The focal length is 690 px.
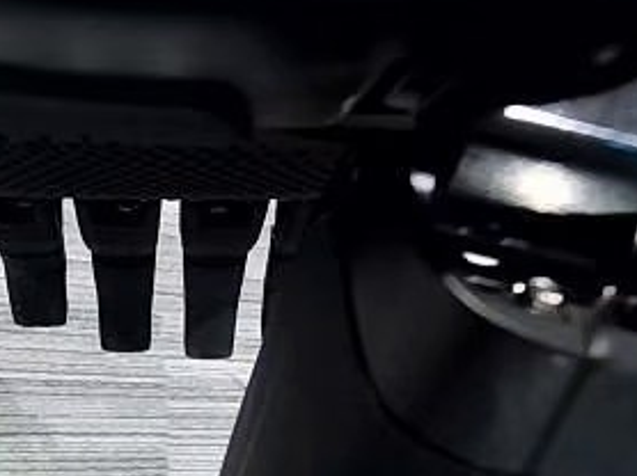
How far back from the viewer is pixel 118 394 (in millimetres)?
569

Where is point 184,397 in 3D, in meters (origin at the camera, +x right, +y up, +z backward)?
(-0.119, -0.142, -0.603)

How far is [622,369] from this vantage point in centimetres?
5.3

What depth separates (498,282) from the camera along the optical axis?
0.056 m

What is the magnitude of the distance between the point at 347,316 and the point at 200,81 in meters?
0.022

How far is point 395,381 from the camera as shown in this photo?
0.054 m

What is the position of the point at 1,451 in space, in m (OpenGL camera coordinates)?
(-0.250, -0.169, -0.506)

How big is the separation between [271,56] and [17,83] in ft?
0.068

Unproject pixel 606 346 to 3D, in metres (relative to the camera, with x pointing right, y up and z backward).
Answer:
(0.020, -0.008, -0.053)

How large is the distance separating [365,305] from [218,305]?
10.9cm

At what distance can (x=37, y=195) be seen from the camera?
0.086m

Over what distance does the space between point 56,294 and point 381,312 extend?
0.394ft

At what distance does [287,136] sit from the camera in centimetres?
6.5

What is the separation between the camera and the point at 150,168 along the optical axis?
0.249ft

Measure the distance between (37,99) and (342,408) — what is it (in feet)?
0.120

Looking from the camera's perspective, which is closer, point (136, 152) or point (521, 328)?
point (521, 328)

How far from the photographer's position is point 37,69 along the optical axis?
0.180ft

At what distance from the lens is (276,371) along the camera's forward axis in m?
0.064
